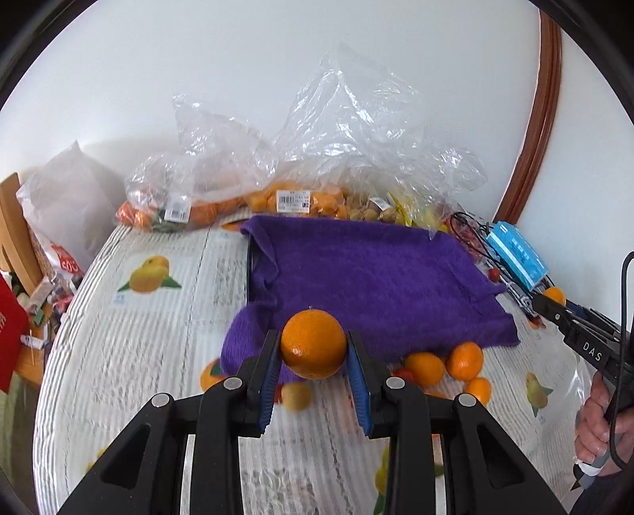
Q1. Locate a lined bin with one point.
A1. This photo doesn't show any lined bin.

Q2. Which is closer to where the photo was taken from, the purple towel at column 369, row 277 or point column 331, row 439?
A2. point column 331, row 439

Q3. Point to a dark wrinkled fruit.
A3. I can't answer that: there isn't a dark wrinkled fruit in the photo.

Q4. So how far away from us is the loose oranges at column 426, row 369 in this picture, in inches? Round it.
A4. 8 in

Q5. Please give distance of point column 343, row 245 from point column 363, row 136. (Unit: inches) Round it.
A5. 7 in

